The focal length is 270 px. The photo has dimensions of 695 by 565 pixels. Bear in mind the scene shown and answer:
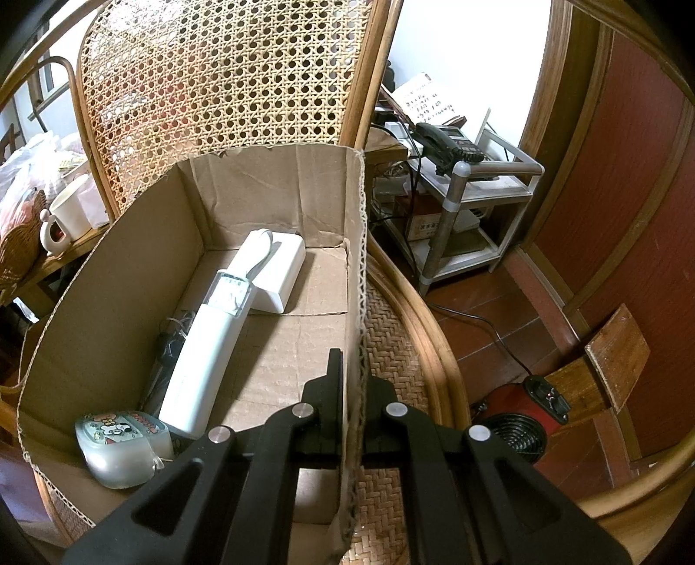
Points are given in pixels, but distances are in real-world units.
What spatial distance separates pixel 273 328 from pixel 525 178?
741 millimetres

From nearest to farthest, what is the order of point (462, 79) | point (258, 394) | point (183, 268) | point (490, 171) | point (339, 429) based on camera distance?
point (339, 429) → point (258, 394) → point (183, 268) → point (490, 171) → point (462, 79)

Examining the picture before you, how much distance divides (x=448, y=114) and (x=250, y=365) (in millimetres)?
817

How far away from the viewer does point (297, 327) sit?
199 mm

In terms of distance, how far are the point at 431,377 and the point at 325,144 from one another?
7.36 inches

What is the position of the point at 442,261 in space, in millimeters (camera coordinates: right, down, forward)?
(287, -79, 743)

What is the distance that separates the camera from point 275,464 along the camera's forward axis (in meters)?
0.055

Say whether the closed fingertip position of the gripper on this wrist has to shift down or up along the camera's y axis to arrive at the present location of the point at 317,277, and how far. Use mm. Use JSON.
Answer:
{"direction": "up", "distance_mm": 46}

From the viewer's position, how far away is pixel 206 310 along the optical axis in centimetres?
15.6

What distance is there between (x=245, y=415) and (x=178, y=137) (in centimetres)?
28.5

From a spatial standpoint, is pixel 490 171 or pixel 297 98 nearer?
pixel 297 98

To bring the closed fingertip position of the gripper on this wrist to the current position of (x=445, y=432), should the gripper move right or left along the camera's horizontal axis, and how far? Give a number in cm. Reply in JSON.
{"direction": "right", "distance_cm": 2.9}

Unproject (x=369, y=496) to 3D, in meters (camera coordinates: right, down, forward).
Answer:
(0.015, 0.127, 0.127)

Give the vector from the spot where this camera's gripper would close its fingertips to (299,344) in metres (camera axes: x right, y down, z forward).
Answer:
(-0.034, 0.004, 0.062)

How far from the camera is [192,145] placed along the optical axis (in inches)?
9.02

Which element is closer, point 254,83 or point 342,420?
point 342,420

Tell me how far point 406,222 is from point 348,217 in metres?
0.573

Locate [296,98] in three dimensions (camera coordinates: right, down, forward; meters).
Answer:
(-0.046, -0.181, 0.205)

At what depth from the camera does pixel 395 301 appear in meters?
0.220

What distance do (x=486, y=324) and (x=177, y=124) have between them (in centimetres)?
84.5

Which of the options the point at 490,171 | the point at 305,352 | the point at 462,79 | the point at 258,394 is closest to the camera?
the point at 258,394

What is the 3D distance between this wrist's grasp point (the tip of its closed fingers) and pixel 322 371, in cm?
5.8

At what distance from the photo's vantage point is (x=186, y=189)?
20.0 centimetres

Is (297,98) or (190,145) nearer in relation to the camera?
(297,98)

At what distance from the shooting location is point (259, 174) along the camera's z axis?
0.197 m

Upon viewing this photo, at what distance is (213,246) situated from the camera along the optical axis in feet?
0.808

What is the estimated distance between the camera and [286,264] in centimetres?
20.2
